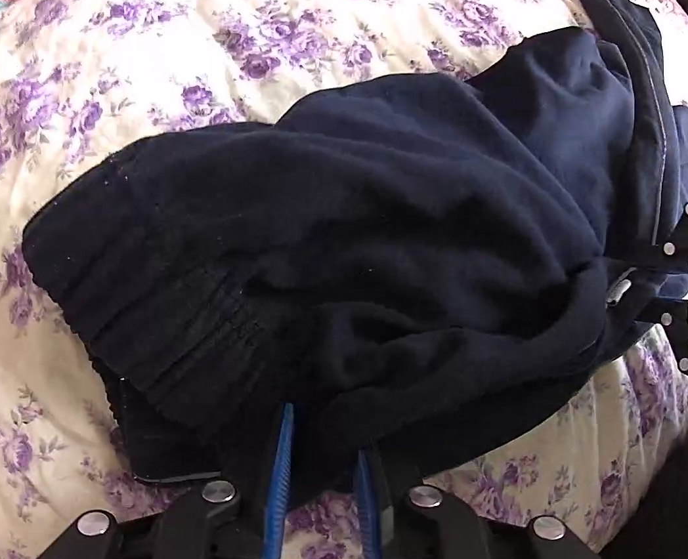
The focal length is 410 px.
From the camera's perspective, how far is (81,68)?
172mm

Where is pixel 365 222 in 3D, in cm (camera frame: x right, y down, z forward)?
(0.8, -2.1, 14.9)

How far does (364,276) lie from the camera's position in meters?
0.146

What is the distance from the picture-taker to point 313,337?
0.140 meters

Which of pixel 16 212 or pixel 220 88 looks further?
pixel 220 88

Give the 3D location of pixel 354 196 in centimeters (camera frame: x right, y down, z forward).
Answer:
(0.4, -3.0, 14.5)

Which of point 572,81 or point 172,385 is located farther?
point 572,81

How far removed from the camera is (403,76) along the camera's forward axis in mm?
185

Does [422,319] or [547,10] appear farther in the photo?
[547,10]

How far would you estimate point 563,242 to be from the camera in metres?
0.174

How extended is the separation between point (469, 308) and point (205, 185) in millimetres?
108

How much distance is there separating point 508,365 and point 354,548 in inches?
3.88

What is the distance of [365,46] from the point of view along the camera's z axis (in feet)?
0.727

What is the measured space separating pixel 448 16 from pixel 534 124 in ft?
0.414

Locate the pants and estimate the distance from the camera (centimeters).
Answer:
(388, 230), 15.1 centimeters

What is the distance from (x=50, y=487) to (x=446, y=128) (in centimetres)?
23.9

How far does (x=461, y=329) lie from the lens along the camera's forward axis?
0.474ft

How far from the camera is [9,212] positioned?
0.487ft
